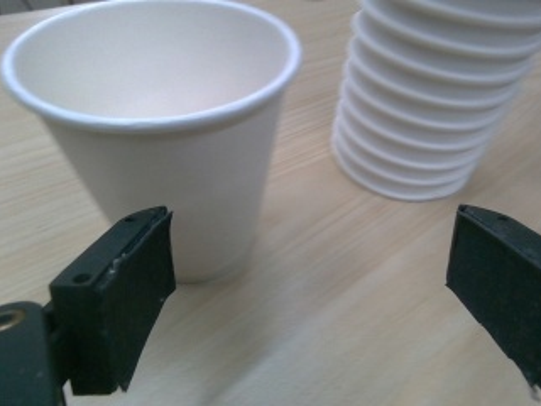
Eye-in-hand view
Let me check the distance from pixel x=404, y=144 to the single cup at pixel x=158, y=127.
Answer:
approx. 12.9 centimeters
Compared with pixel x=36, y=300, is the single cup at pixel x=158, y=127 farther from the camera?
Answer:
no
Does pixel x=404, y=144 lie farther from the camera than pixel x=217, y=185?
Answer:
yes
